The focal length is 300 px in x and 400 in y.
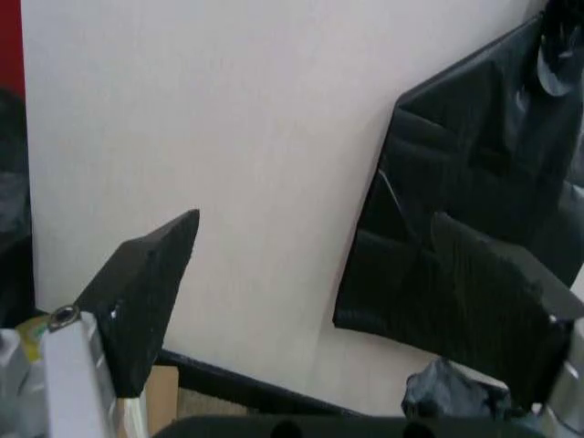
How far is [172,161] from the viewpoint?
394 millimetres

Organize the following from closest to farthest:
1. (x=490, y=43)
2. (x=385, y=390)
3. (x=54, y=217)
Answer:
(x=490, y=43) < (x=54, y=217) < (x=385, y=390)

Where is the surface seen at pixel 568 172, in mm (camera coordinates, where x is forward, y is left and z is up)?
(367, -348, 47)

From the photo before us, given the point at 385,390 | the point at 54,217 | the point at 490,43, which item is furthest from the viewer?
the point at 385,390

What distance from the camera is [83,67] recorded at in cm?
35.9

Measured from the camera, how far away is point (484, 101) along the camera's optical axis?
1.136ft

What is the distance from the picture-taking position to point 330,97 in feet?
1.21

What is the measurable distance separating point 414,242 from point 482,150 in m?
0.12

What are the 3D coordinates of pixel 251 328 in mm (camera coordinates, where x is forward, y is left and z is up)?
(484, 62, -130)

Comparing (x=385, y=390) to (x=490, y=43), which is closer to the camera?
(x=490, y=43)

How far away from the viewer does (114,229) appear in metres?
0.42

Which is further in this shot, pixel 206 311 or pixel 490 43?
pixel 206 311

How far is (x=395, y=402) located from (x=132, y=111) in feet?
1.85

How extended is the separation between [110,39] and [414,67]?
36.6cm

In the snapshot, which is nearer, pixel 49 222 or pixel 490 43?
pixel 490 43

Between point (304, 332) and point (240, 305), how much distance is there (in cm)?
11.1

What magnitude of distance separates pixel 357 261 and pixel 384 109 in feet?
0.50

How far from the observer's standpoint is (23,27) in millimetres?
350

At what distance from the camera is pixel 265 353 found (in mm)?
504

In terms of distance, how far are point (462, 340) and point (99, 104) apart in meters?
0.57

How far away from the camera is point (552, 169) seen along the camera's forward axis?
0.37 metres

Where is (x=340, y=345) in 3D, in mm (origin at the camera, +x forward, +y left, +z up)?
(506, -87, -158)

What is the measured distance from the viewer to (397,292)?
42.9 centimetres
